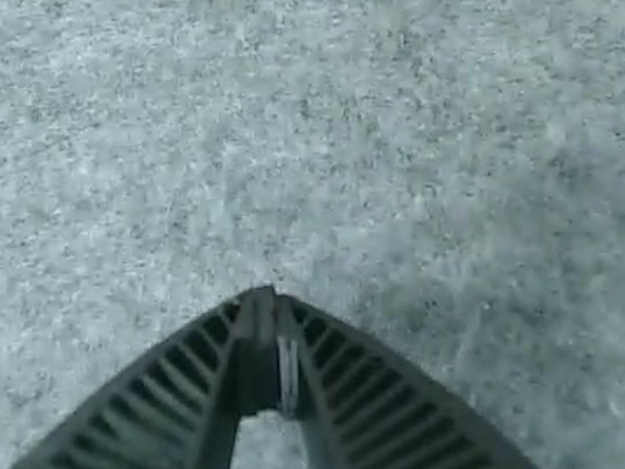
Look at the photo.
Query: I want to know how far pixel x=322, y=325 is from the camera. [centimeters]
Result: Around 12.3cm
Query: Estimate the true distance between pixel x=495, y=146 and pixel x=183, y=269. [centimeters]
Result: Around 8.6cm
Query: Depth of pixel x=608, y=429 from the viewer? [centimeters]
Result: Around 17.3cm
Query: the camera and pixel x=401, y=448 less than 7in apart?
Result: Yes
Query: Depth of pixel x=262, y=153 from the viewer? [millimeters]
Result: Around 208mm
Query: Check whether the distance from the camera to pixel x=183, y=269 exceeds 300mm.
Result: No
